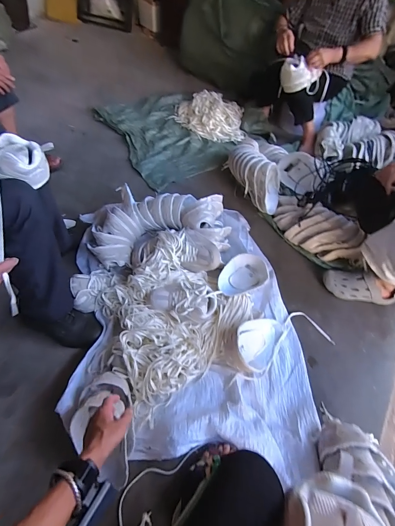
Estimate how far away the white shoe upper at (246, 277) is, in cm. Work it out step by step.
Opposite edges: (218, 275), (268, 275)
Actual span ≈ 18.6 cm
Span in the image = 268 − 218 = 50 px
Focal length ≈ 280 px
Distance = focal length × actual span ÷ span in the image = 280 × 18.6 ÷ 50 = 104.2 cm
